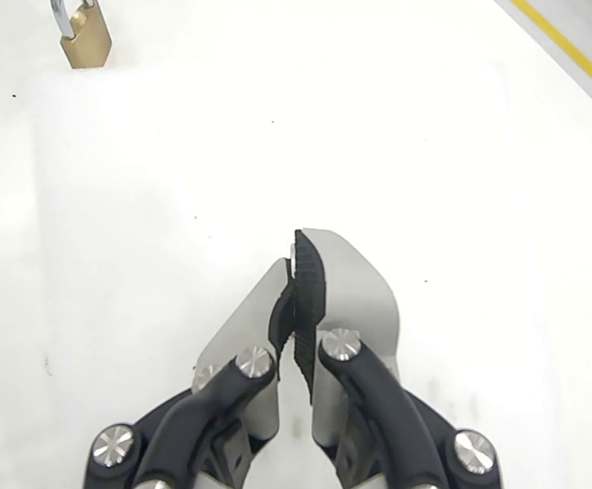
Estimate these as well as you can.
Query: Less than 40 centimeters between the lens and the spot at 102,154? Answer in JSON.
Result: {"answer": true}
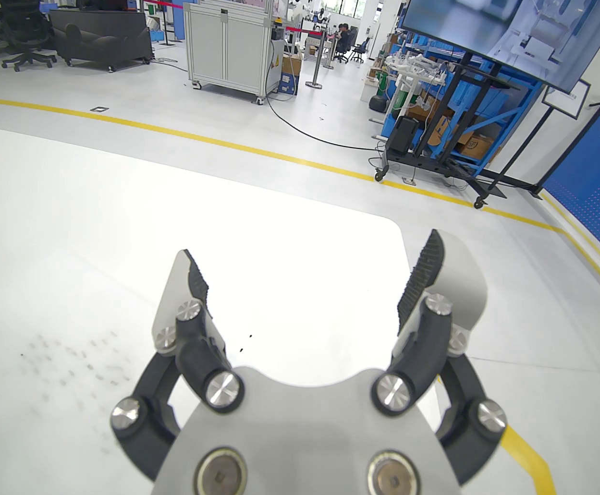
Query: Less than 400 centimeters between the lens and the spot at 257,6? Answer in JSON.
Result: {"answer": true}
